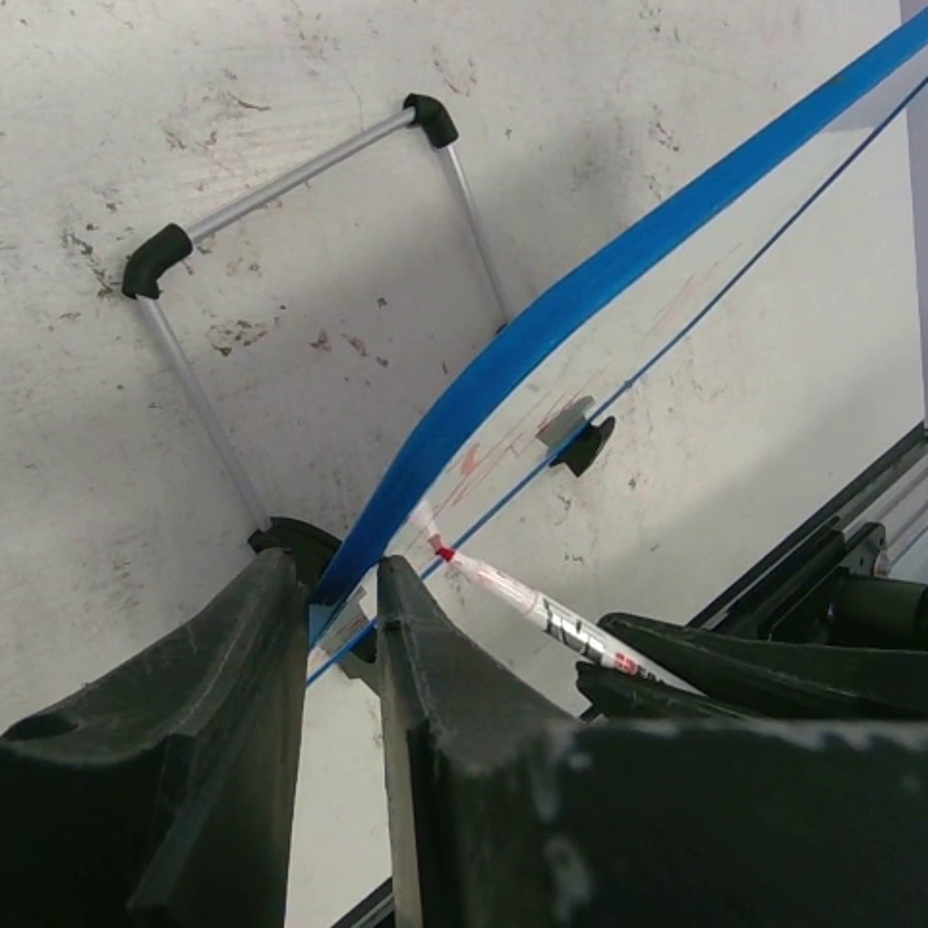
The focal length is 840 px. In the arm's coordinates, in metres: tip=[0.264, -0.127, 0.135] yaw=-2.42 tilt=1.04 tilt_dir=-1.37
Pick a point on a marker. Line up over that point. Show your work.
Marker: at (638, 666)
Where the gripper would land: (69, 515)
Error right in the image: about 0.141 m
Error up in the image: about -0.048 m
Image right, in the arm's axes = (cos(yaw), sin(yaw)) = (cos(-2.42), sin(-2.42)) = (-0.751, -0.661)
Image up, in the arm's axes = (-sin(yaw), cos(yaw)) = (0.661, -0.751)
Move = error right * image right + error up * image up = 0.141 * (-0.751, -0.661) + (-0.048) * (0.661, -0.751) = (-0.138, -0.057) m
New position = tip + move = (0.264, -0.127) + (-0.138, -0.057) = (0.126, -0.184) m
Length of the move = sqrt((-0.138)^2 + (-0.057)^2) = 0.149 m
Lined up before the move (within 0.02 m)? 0.149 >= 0.02, so no
